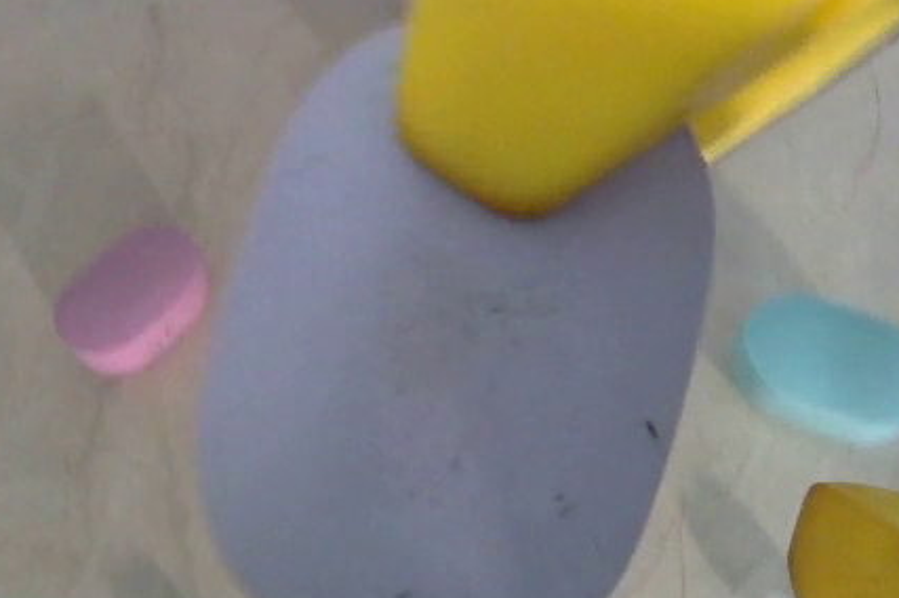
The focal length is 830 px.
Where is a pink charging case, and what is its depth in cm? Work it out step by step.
Position in the image: (133, 302)
Edge pixels: (76, 351), (197, 246)
Span in the image = sqrt((197 - 76)^2 + (351 - 246)^2) = 160 px
True span: about 5.7 cm
Depth = focal length * true span / span in the image = 830 * 5.7 / 160 = 29.6 cm
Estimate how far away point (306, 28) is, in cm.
41.0
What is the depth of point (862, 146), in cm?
34.5
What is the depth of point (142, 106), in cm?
38.8
